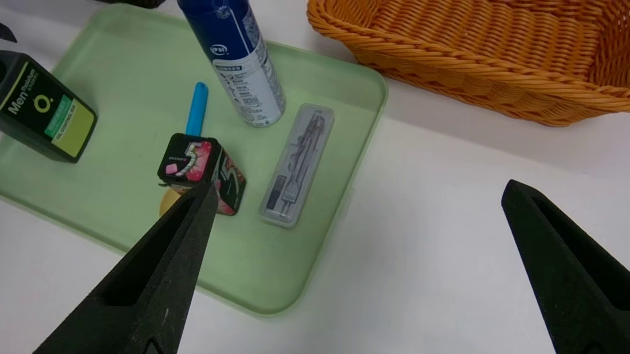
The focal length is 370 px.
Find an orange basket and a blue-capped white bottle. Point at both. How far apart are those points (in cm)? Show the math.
Orange basket: pixel (556, 62), depth ≈ 36.4 cm
Blue-capped white bottle: pixel (220, 19), depth ≈ 25.4 cm
Gap in the image plane ≈ 30.0 cm
Depth gap = 36.4 − 25.4 = 11.0 cm
Straight-line distance = √(gap in the image plane² + depth gap²) = √(30.0² + 11.0²) = 32.0 cm
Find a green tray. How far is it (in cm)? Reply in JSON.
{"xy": [133, 65], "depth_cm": 43.2}
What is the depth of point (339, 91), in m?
0.39
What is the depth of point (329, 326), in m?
0.31
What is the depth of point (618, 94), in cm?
26.3
